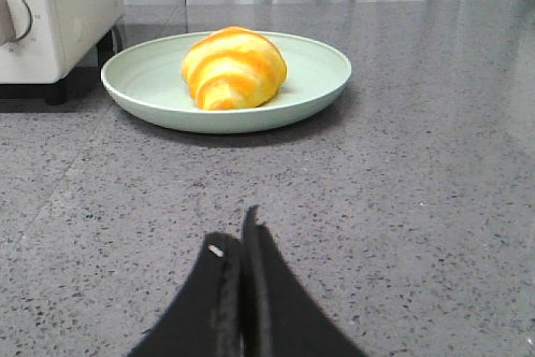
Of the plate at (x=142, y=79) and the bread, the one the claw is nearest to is the bread.
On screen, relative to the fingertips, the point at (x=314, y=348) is lower.
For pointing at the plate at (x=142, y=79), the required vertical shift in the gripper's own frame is down.
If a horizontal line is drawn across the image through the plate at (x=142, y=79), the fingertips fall below it.
